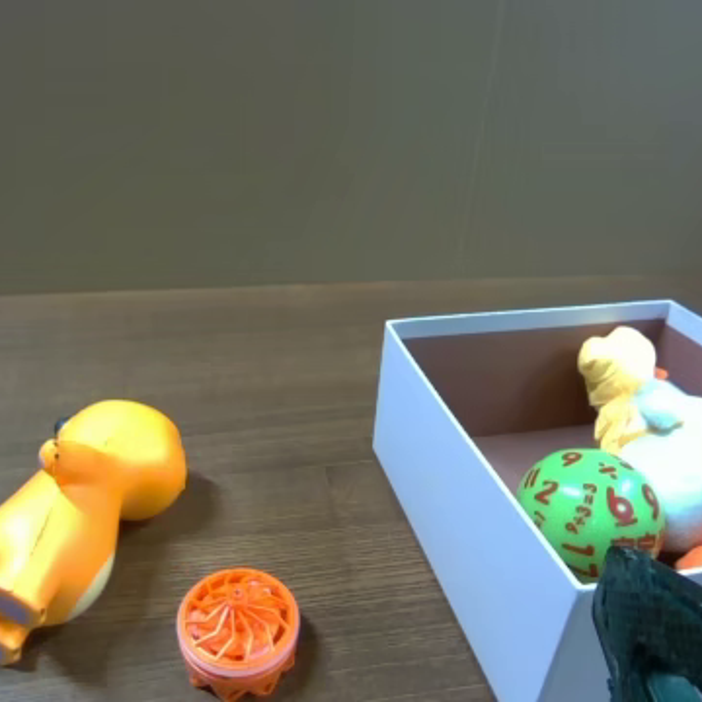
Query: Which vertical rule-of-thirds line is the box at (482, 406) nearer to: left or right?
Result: Right
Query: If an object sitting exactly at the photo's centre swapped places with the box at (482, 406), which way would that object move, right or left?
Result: Right
